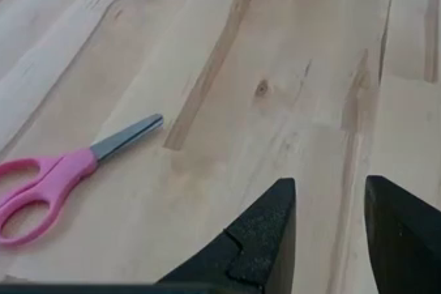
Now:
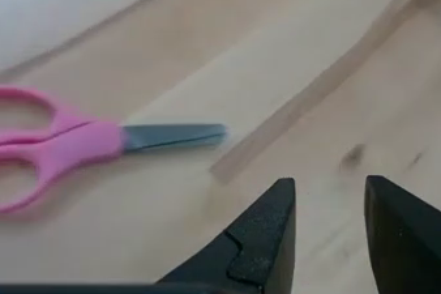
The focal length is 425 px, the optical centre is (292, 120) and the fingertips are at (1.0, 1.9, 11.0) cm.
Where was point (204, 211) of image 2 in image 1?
[171, 172]
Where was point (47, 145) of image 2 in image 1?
[44, 182]
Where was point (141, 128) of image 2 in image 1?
[104, 141]
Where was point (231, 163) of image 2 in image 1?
[177, 133]
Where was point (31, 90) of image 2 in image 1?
[16, 158]
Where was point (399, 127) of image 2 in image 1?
[285, 56]
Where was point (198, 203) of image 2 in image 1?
[165, 169]
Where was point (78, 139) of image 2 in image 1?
[63, 168]
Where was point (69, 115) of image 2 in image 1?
[50, 159]
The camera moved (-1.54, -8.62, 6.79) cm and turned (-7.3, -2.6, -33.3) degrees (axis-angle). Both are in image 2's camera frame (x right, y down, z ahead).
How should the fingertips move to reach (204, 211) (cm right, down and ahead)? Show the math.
Match in image 1: (171, 172)
Lens distortion: small
With the camera's turn undone = (171, 172) rotated by (7.3, 2.6, 33.3) degrees = (197, 52)
Parallax in y = 52 - 211 = -159 px
Pixels from centre = 52 - 120 = -68 px
Depth = (focal length * move down - pixels from centre * move ahead) / parallax = (425 * (-8.62) - (-68) * 6.79) / (-159) = (-3663.5 - (-461.72)) / (-159) = -3201.78 / (-159) = 20.1 cm
Right of the camera = (x - centre x) * depth / focal length = (204 - 292) * 20.1 / 425 = -4.2 cm
Down from the camera = (y - centre y) * depth / focal length = (211 - 120) * 20.1 / 425 = 4.3 cm
From the fingertips = (right, down, depth) - fingertips = (-4.2, 4.3, 20.1) - (1.0, 1.9, 11.0) = (-5.2, 2.4, 9.1) cm
Between the fingers? no
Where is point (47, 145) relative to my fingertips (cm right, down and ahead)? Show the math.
Match in image 1: (44, 182)
Lens distortion: small
With the camera's turn undone = (44, 182) rotated by (7.3, 2.6, 33.3) degrees = (88, -9)
Parallax in y = -9 - 145 = -154 px
Pixels from centre = -9 - 120 = -129 px
Depth = (focal length * move down - pixels from centre * move ahead) / parallax = (425 * (-8.62) - (-129) * 6.79) / (-154) = (-3663.5 - (-875.91)) / (-154) = -2787.59 / (-154) = 18.1 cm
Right of the camera = (x - centre x) * depth / focal length = (47 - 292) * 18.1 / 425 = -10.4 cm
Down from the camera = (y - centre y) * depth / focal length = (145 - 120) * 18.1 / 425 = 1.1 cm
From the fingertips = (right, down, depth) - fingertips = (-10.4, 1.1, 18.1) - (1.0, 1.9, 11.0) = (-11.4, -0.8, 7.1) cm
Between the fingers? no
